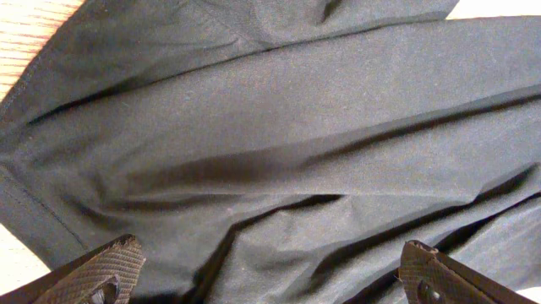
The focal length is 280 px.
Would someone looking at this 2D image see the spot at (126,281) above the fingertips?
no
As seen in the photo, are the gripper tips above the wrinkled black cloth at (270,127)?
no
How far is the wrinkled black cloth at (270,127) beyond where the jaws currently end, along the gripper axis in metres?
0.115
